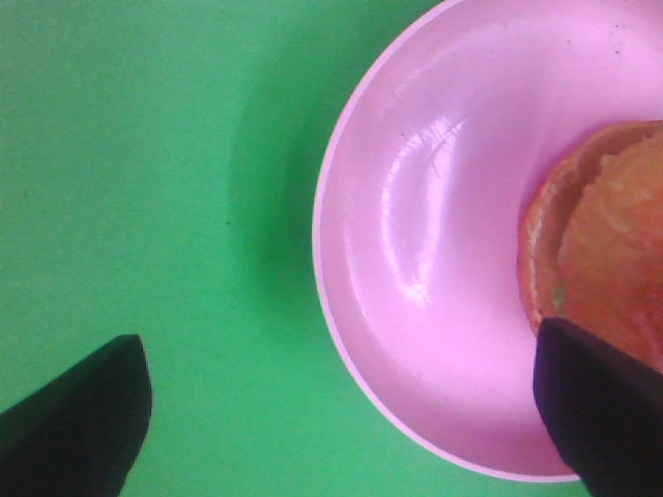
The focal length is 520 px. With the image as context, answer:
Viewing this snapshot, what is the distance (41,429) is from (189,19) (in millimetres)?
160

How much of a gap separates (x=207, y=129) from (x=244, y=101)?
0.018 metres

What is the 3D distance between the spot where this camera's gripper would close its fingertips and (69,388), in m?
0.055

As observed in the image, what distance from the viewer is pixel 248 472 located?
0.759 feet

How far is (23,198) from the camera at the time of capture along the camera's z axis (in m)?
0.199

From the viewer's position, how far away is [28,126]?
196 mm

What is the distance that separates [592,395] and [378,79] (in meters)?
0.131

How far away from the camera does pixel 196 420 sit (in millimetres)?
224

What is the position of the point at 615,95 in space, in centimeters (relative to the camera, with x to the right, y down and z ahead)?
(11.5, -5.4, 21.2)

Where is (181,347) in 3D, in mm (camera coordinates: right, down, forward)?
(-63, 49, 217)

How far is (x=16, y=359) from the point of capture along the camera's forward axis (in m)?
0.211

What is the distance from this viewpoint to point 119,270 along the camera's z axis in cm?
20.9

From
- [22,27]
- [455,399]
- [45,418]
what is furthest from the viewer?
[455,399]

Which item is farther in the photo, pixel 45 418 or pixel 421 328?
pixel 421 328

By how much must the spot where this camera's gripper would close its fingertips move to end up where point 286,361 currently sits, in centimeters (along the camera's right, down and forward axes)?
(-2.0, 2.6, 10.3)

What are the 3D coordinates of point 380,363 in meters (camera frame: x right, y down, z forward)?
(0.020, 0.057, 0.218)

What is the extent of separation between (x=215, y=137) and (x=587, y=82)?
151mm

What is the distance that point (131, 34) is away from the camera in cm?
19.5

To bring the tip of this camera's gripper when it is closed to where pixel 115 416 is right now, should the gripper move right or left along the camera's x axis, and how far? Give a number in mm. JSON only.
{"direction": "left", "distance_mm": 45}

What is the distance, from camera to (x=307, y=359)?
0.738 ft

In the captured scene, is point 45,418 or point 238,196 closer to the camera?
point 45,418

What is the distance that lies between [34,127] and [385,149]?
134 mm

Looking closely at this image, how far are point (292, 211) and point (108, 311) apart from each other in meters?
0.085

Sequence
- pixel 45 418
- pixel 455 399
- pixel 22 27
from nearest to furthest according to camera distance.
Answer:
pixel 45 418
pixel 22 27
pixel 455 399

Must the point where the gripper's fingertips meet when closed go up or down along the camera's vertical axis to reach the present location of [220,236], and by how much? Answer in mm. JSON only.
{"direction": "up", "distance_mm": 28}

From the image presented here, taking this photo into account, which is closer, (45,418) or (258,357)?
(45,418)

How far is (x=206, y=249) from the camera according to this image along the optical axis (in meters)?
0.211
